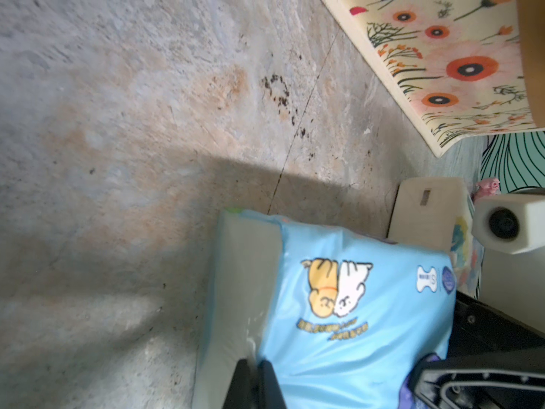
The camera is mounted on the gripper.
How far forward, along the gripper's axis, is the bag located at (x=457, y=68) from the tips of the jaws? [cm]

That'd be 15.7 centimeters.

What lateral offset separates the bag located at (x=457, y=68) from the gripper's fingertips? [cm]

15.7 centimeters right or so.

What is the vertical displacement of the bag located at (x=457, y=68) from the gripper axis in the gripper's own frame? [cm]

Jog 10.3 centimeters up.

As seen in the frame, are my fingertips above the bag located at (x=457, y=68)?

No.

